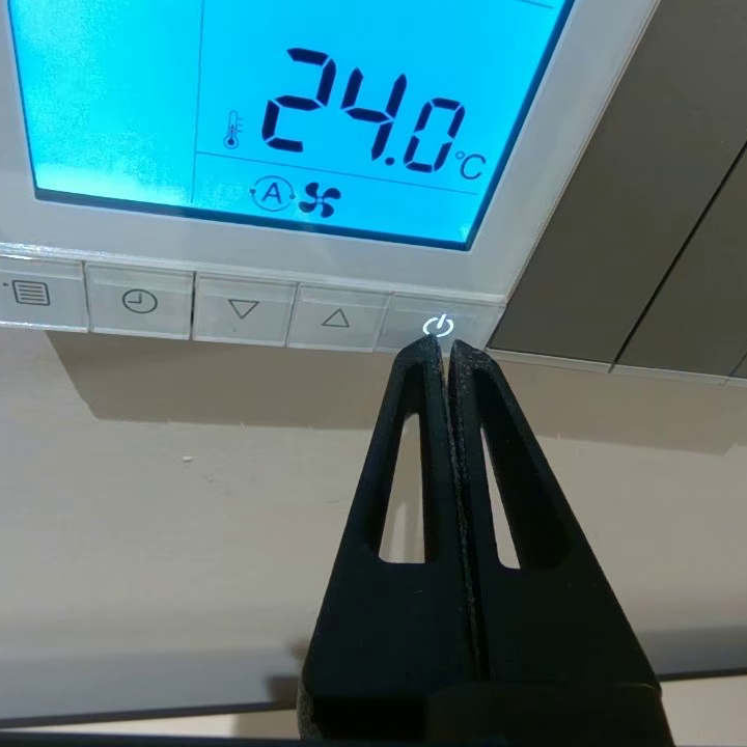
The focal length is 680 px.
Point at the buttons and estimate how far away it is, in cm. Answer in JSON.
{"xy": [242, 311], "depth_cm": 11.5}
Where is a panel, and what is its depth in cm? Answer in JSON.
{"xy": [243, 246], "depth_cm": 10.5}
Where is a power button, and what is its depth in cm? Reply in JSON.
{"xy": [439, 324], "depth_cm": 12.2}
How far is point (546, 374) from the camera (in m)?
0.17
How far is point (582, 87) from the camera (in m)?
0.09
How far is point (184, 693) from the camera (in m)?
0.29
